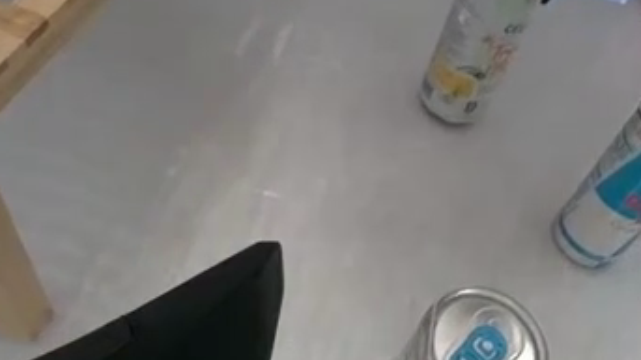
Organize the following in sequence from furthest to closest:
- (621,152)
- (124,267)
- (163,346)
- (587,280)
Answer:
(587,280), (124,267), (621,152), (163,346)

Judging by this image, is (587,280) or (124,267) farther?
(587,280)

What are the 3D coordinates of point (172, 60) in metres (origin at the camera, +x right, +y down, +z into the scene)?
(-0.111, -0.092, 0.480)

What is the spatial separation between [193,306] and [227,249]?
31.3 centimetres

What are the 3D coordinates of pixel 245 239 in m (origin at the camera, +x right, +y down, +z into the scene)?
(-0.046, 0.038, 0.396)

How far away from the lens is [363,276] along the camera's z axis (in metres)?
0.39

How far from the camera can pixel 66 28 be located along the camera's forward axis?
26.3 centimetres

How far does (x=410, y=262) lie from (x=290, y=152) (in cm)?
11.8

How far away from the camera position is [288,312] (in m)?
0.37

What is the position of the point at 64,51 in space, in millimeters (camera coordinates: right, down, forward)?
(-186, -96, 471)

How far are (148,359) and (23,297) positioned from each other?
0.28 m

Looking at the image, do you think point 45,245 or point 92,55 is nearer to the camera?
point 45,245

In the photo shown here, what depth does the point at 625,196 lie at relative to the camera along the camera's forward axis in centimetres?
35.3

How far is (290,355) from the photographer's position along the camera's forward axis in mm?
355

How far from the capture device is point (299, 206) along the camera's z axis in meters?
0.42

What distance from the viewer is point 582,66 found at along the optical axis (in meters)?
0.56

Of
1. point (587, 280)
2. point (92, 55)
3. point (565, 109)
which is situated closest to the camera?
point (587, 280)

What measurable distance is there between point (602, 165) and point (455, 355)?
0.20 meters

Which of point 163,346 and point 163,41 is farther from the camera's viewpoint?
point 163,41

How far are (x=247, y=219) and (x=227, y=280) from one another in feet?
1.04

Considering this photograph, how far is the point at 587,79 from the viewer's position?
544mm

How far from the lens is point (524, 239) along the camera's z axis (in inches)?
16.70

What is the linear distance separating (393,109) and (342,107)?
0.04 metres
